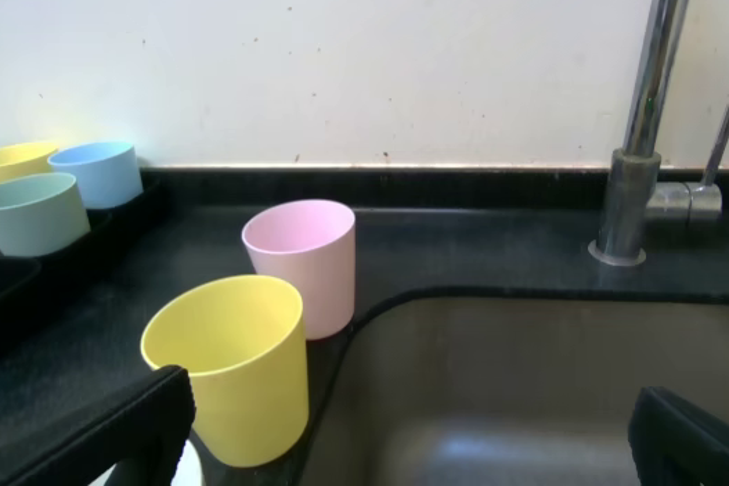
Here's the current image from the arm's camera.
If a pan meant to centre the faucet went the wrong way, which edge of the view would the faucet drift toward, left or right? Right
Suppose the faucet gets bumped leftward in the photo. Does that move it toward the centre? Yes
From this camera angle, which side of the green cup at (28, 211) should you search to find the yellow cup at (227, 333): right or left? Right
To centre the yellow cup at (227, 333) in view, should the wrist camera pan right or left? Left
As a diptych made by cutting this image in two, which panel shows the green cup at (28, 211), left or right? Left
